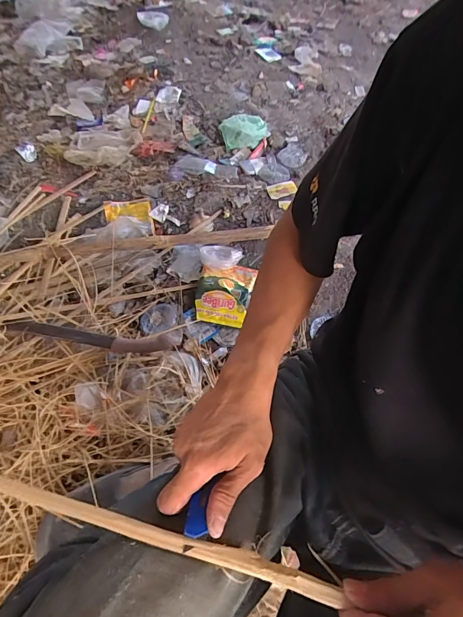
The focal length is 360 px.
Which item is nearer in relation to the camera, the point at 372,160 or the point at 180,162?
the point at 372,160

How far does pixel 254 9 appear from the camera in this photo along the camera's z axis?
185.8 centimetres

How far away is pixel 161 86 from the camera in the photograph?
1318 millimetres

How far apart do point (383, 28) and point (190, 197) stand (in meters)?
1.443

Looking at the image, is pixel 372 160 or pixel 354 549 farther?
pixel 354 549

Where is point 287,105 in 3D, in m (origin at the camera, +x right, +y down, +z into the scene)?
(0.210, -0.758, 1.333)

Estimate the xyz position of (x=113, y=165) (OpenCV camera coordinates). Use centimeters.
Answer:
(-36.2, -44.0, 109.7)

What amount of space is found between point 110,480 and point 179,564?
432 millimetres

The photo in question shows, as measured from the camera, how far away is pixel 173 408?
76.3 centimetres

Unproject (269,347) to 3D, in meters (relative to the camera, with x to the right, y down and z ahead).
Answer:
(0.040, 0.041, 0.375)

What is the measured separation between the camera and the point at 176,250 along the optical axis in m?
0.961

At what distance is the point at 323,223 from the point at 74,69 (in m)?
1.429

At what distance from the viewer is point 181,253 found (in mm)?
965

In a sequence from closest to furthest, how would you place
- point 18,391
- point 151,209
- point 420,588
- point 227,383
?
1. point 420,588
2. point 227,383
3. point 18,391
4. point 151,209

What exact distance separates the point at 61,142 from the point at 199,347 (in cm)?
83.7

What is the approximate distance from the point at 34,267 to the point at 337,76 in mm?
1405

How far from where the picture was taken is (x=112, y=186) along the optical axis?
1.081m

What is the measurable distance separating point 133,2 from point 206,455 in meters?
2.086

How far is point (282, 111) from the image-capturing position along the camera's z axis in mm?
1311

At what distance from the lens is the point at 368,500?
14.52 inches

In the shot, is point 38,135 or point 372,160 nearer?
point 372,160

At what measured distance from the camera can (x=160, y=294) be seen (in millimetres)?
911

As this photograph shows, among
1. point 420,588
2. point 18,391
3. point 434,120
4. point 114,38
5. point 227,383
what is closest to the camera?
point 434,120
